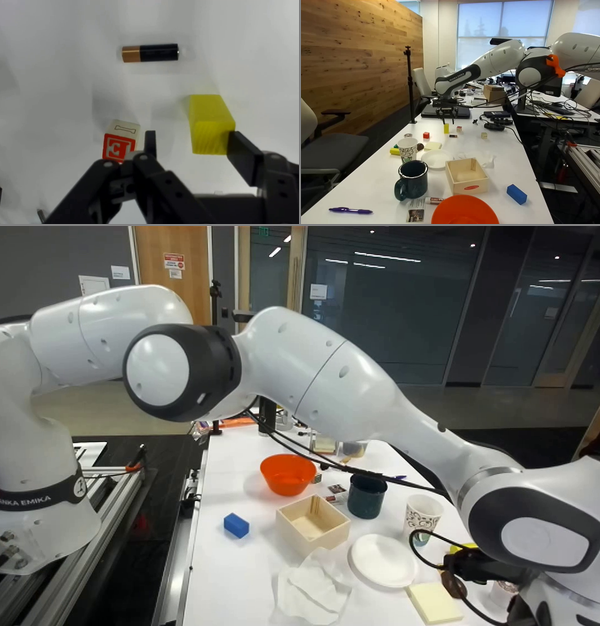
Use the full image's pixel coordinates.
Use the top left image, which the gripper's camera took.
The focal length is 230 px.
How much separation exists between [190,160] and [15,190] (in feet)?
0.72

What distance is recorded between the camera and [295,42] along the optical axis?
0.18 metres

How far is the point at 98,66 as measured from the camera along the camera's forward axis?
0.21 m

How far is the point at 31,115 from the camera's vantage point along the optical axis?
23.7 cm

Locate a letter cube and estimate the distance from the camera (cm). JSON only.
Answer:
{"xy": [119, 136], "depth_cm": 20.2}

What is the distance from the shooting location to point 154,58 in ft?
0.62

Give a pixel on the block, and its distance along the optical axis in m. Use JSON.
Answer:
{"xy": [211, 136], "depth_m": 0.162}

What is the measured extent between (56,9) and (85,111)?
9.4 centimetres

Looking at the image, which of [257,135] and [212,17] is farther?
[257,135]

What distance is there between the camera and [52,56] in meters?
0.21

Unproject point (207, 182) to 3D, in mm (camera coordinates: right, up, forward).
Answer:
(64, -79, 253)

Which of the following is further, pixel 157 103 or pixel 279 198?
pixel 157 103

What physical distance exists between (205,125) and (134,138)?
69 mm

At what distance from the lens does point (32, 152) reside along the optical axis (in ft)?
0.85

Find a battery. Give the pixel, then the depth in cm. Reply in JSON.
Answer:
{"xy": [154, 52], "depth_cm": 18.6}

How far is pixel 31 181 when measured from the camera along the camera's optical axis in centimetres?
27.8

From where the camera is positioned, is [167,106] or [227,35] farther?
[167,106]

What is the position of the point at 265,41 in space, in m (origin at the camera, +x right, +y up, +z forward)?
(0.094, 0.057, 0.185)

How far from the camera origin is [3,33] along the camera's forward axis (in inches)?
8.02

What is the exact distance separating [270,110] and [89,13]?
0.18 m
